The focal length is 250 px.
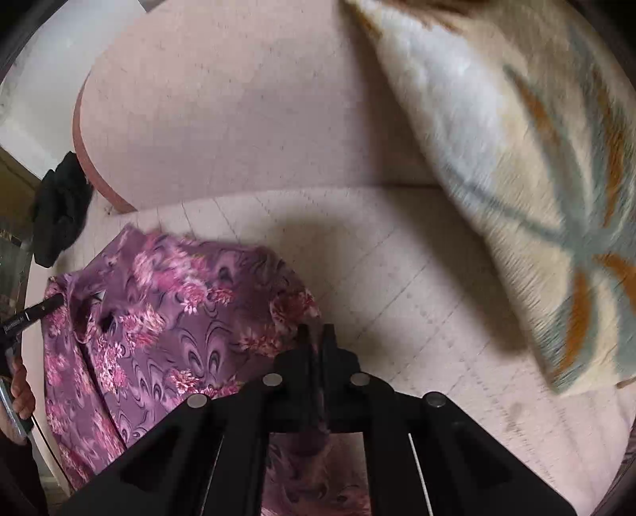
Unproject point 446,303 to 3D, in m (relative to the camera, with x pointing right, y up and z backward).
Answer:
(0.094, -0.026, -0.159)

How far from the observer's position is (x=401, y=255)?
0.180 metres

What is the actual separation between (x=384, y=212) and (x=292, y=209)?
8.2cm

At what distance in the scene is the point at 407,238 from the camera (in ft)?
0.602

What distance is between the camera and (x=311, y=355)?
0.329 feet

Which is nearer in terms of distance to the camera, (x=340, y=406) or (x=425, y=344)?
(x=340, y=406)

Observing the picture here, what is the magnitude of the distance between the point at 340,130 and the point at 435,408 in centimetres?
20.6

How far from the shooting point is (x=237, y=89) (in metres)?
0.163

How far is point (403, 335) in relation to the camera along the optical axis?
0.522ft

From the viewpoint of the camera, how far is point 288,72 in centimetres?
14.8

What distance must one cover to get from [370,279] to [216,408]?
0.138m

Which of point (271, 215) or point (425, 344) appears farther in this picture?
point (271, 215)

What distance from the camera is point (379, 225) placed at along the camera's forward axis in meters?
0.194

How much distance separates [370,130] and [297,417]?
20.6 cm

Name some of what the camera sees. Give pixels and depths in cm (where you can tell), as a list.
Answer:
- black garment [60, 210]
- pink backrest [239, 111]: 18.2 cm

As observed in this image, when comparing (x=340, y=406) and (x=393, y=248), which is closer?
(x=340, y=406)

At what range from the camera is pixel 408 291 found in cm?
16.9

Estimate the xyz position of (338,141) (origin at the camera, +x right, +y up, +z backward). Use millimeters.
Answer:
(19, 112, -198)
